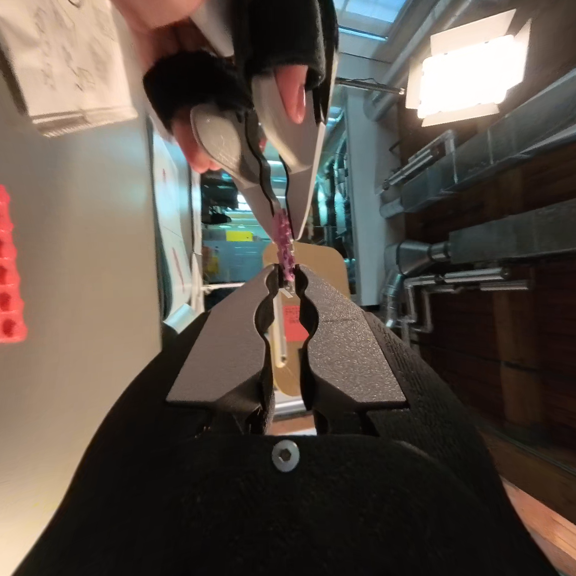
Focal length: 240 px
The distance between the lens and the point at (44,75) is 0.1 m.
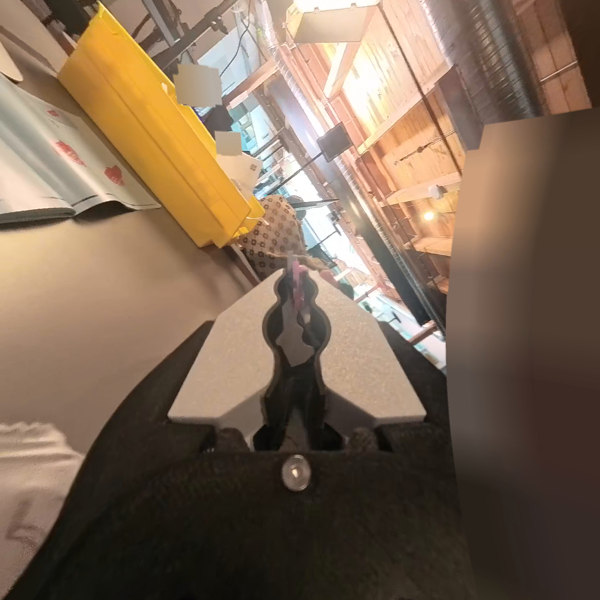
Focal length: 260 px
The distance between the lens and the point at (117,170) is 0.3 m.
